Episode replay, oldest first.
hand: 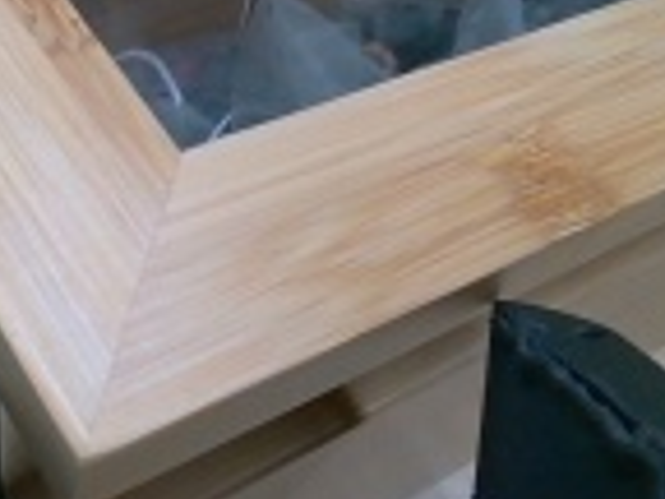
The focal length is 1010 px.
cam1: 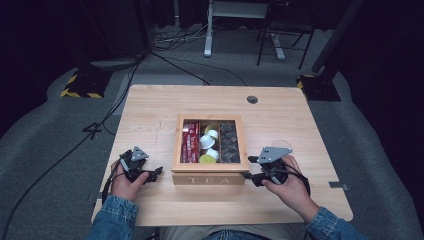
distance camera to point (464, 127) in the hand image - 0.101m
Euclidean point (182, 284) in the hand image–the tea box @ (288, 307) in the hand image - 0.009m
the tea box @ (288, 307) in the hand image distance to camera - 0.085m
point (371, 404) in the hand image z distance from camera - 0.111m
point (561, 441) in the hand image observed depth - 0.087m
